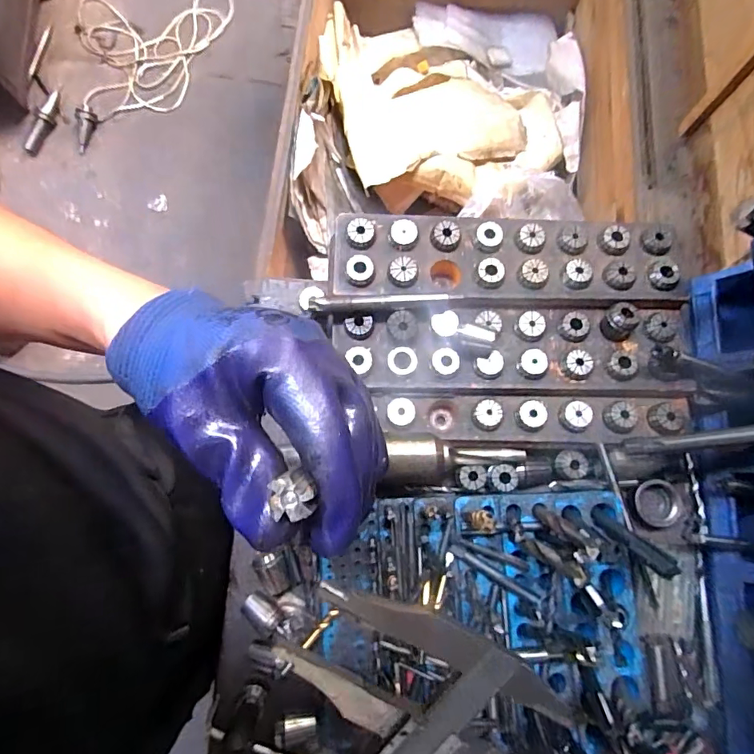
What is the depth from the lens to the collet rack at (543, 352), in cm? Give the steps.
Edges: (331, 328), (685, 341)
Actual span across the view ≈ 37.4 cm
Apparent span = √((685 − 331)² + (341 − 328)²) = 354 px
Focal length ≈ 470 px
Distance from the camera = focal length × actual span / apparent span = 470 × 37.4 / 354 = 49.7 cm
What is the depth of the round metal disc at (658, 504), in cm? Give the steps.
Edges: (658, 479), (658, 529)
Actual span across the view ≈ 5.3 cm
Apparent span = 529 − 479 = 50 px
Distance from the camera = focal length × actual span / apparent span = 470 × 5.3 / 50 = 49.8 cm
